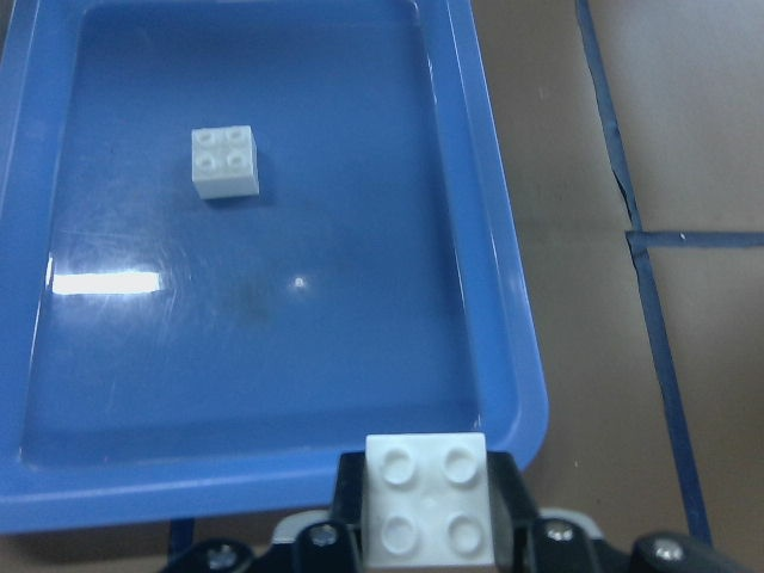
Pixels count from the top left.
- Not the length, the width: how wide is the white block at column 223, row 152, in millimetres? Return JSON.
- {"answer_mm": 33}
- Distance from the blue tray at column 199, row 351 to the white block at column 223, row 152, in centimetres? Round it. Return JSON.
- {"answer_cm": 11}
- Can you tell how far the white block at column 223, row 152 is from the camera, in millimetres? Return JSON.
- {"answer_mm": 296}
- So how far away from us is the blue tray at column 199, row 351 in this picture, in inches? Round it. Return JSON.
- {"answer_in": 11}
